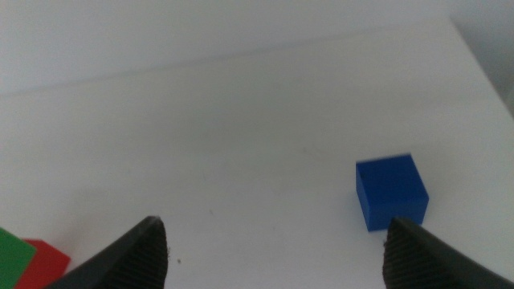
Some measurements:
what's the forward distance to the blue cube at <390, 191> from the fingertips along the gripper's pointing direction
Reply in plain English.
The blue cube at <390, 191> lies ahead of the gripper tips, along the gripper axis, by 18.5 cm.
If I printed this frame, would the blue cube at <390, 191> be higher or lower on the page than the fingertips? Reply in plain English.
The blue cube at <390, 191> is higher in the frame.
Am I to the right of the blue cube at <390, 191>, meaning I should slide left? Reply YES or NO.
NO
